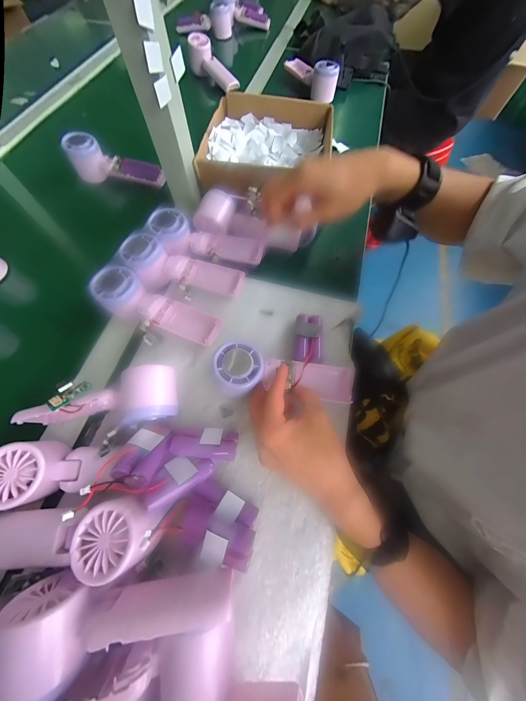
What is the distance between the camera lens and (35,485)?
0.701 ft

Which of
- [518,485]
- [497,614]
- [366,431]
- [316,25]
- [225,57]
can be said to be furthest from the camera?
[225,57]

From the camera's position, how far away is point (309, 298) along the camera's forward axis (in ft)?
1.132

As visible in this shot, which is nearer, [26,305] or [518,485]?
[518,485]

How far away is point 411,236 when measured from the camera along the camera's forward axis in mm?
314

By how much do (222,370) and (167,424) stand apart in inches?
3.53

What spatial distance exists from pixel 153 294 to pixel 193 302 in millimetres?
52

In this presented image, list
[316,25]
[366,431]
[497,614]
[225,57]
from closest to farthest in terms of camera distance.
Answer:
[497,614]
[366,431]
[316,25]
[225,57]

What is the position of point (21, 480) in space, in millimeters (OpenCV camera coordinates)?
(-219, 119, 213)

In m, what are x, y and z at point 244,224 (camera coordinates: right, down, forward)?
(-0.029, -0.196, 0.364)

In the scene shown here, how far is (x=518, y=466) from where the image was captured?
0.187 metres

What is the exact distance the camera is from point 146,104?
0.920 feet

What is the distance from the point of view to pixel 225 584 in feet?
0.629

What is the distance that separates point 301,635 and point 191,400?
245mm

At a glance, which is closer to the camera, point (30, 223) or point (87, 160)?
point (87, 160)

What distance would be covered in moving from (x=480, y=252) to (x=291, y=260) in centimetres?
24.9

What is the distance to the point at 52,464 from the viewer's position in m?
0.231

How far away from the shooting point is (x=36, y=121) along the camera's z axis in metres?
0.476

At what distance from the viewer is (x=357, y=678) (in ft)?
1.463

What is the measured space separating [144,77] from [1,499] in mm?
443

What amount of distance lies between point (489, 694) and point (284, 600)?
0.171 meters

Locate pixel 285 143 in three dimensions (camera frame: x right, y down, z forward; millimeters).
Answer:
(43, -385, 434)

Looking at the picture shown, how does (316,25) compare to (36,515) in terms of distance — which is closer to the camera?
(36,515)
